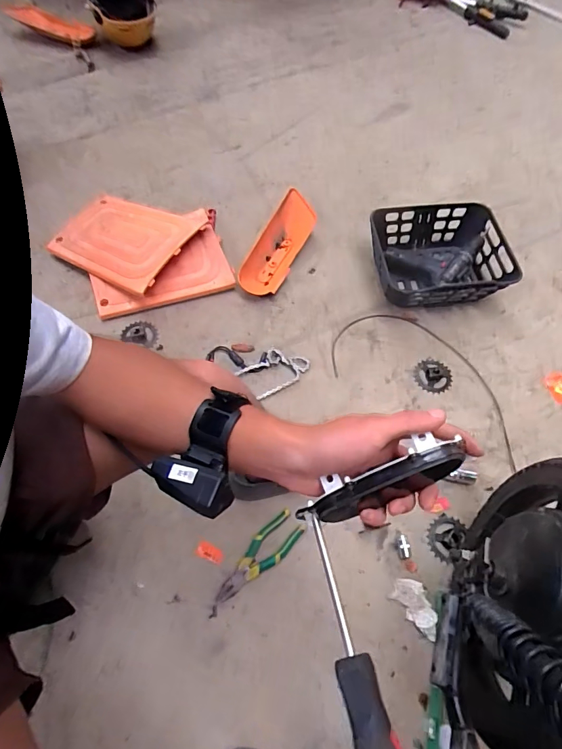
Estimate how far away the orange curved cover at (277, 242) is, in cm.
110.2
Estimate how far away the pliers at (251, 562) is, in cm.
76.3
